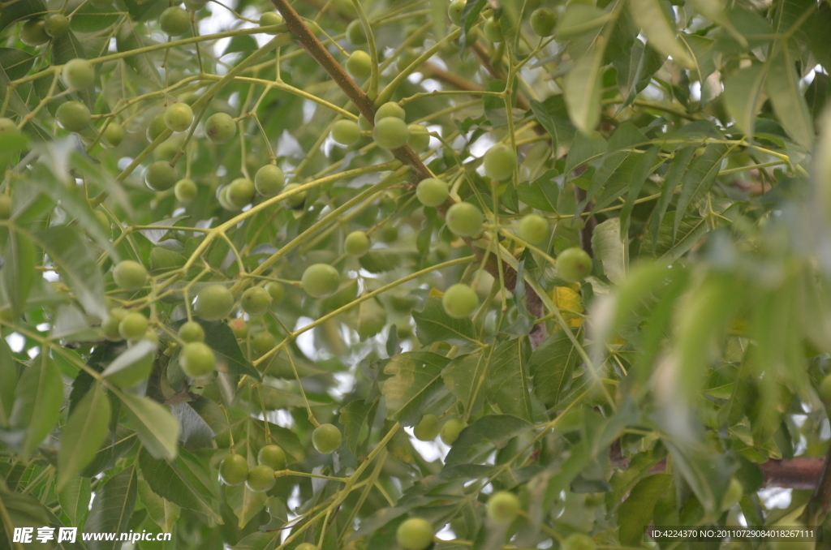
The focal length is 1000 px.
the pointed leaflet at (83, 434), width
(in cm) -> 2.0 cm
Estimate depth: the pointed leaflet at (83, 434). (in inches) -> 18.8 in
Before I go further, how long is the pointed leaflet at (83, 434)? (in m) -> 0.052 m
